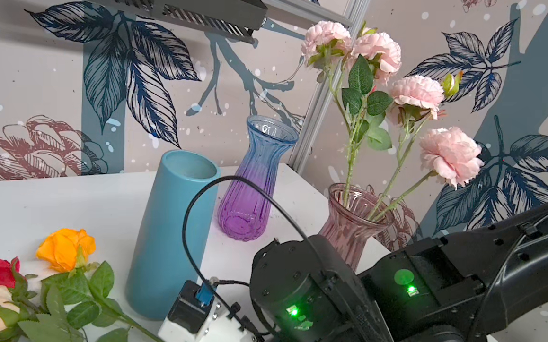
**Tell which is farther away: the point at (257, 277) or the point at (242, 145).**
The point at (242, 145).

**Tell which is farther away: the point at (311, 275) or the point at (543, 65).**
The point at (543, 65).

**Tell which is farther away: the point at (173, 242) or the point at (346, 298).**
The point at (173, 242).

